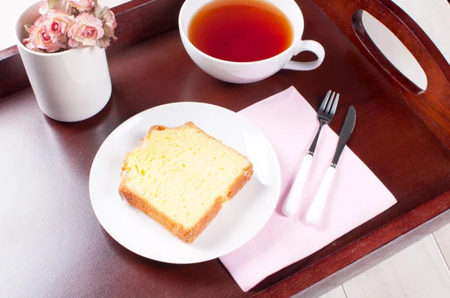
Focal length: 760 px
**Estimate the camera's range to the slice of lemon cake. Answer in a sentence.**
The distance from the camera to the slice of lemon cake comes out to 696 mm.

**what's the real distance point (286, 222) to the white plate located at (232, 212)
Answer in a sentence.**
The straight-line distance between point (286, 222) and the white plate located at (232, 212) is 53 mm.

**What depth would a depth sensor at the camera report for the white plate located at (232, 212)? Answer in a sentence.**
The white plate located at (232, 212) sits 696 mm from the camera.

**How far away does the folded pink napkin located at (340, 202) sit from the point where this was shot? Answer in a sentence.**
The folded pink napkin located at (340, 202) lies at roughly 721 mm from the camera.

